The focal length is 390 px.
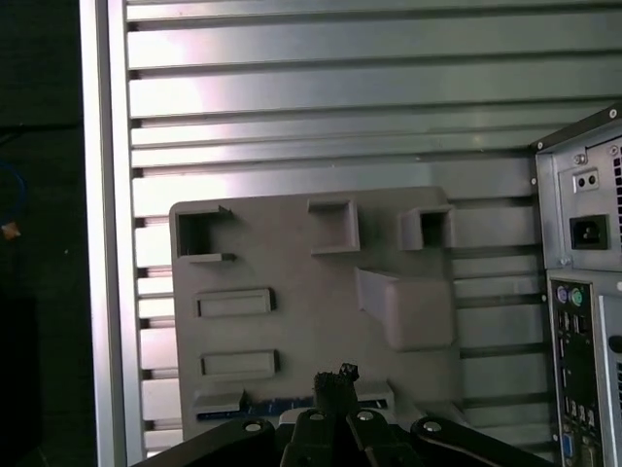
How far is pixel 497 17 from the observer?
1.032ft

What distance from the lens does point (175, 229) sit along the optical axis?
259 mm

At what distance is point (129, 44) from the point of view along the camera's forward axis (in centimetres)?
30.8

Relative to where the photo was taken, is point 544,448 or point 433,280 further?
point 544,448

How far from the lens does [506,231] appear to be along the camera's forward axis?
30.9cm

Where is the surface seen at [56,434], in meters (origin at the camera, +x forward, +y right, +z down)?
(1.088, -0.722, 0.559)

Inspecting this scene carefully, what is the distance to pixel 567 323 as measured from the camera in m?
0.279

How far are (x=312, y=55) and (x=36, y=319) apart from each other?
3.879 ft

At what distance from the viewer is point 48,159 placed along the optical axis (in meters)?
1.119

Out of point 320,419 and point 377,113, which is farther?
point 377,113

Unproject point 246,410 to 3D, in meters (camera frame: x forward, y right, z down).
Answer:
(0.277, -0.046, 0.124)

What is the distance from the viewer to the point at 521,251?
311 millimetres

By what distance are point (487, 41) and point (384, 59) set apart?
0.285ft

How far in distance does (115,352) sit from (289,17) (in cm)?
30.2

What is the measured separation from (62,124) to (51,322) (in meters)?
0.581

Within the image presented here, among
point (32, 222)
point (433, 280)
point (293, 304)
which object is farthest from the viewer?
point (32, 222)

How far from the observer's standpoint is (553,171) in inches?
11.79

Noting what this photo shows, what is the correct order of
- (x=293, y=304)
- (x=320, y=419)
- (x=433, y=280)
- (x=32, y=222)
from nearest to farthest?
1. (x=320, y=419)
2. (x=433, y=280)
3. (x=293, y=304)
4. (x=32, y=222)

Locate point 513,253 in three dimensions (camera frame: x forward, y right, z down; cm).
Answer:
(31.1, 16.6, 1.2)

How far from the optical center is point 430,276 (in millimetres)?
301

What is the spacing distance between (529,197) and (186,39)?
307mm

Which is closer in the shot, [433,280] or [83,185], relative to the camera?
[433,280]

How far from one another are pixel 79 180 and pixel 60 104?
0.238m
